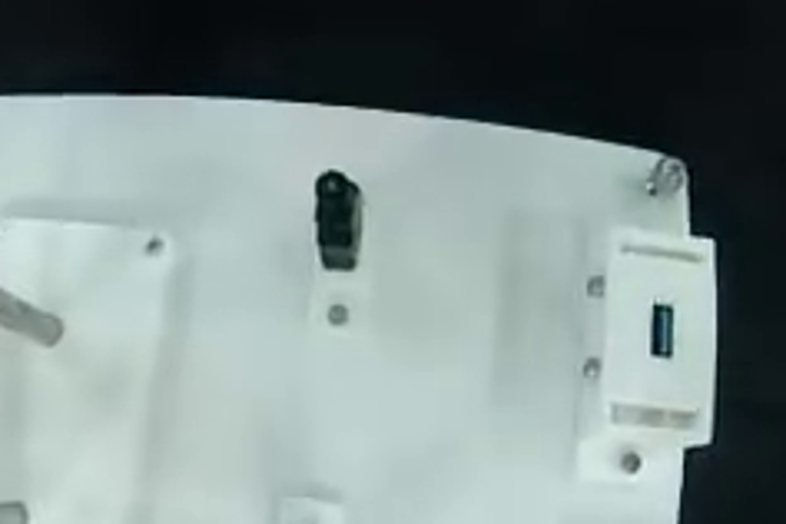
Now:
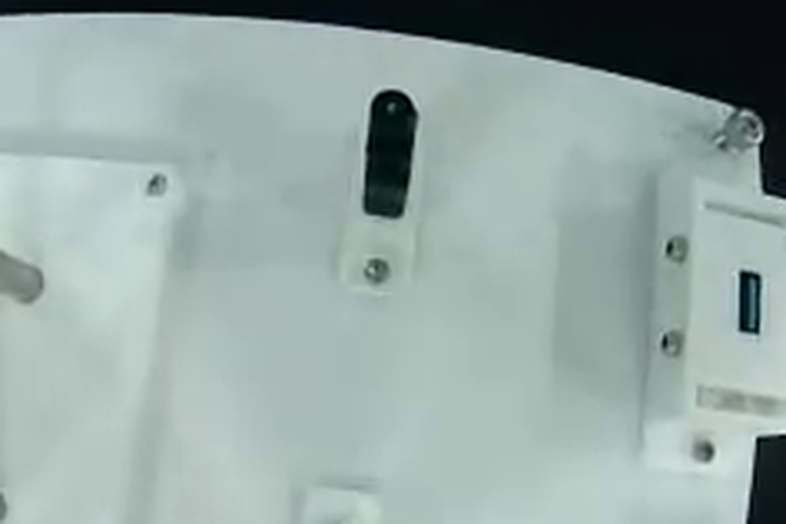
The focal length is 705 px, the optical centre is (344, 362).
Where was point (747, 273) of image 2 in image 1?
[660, 305]
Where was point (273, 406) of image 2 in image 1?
[253, 430]
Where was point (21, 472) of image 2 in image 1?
[41, 487]
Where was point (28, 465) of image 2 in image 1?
[47, 482]
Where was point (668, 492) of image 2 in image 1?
[599, 499]
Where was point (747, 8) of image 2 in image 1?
[682, 61]
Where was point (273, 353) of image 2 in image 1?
[253, 385]
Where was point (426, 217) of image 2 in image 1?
[381, 268]
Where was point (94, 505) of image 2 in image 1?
[104, 514]
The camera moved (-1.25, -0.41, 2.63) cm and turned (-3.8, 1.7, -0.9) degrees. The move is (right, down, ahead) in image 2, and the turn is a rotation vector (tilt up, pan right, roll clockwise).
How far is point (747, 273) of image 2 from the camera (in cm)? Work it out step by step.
In image 1: (660, 305)
Lens distortion: too large to triangulate
Depth ≈ 12.1 cm
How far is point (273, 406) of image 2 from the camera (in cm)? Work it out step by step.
In image 1: (253, 430)
Lens distortion: small
With the camera's turn undone = (253, 430) rotated by (3.8, -1.7, 0.9) degrees = (231, 382)
Shift in x = 231 - 273 = -42 px
Pixels from centre = 231 - 344 = -113 px
Depth = (focal length * move right - pixels from centre * move ahead) / shift = (705 * (-1.25) - (-113) * 2.63) / (-42) = (-881.25 - (-297.19)) / (-42) = -584.06 / (-42) = 13.9 cm
